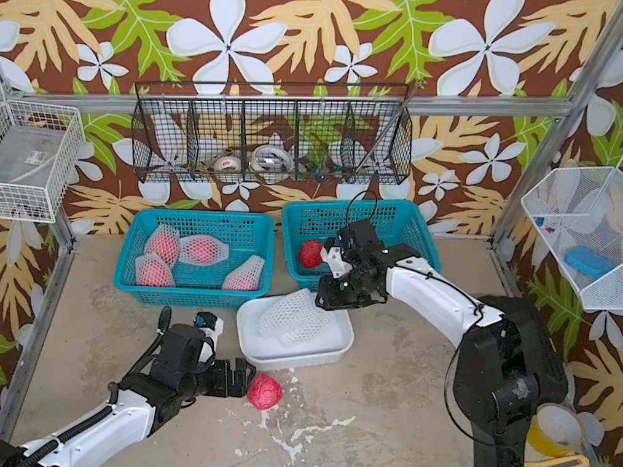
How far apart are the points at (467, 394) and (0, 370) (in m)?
0.909
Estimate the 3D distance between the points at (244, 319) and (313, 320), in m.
0.154
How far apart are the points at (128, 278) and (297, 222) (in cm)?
45.5
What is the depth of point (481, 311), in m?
0.580
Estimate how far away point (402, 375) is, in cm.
98.0
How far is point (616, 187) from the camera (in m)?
0.853
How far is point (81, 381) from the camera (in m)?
0.970
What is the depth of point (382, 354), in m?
1.010
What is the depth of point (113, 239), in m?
1.263
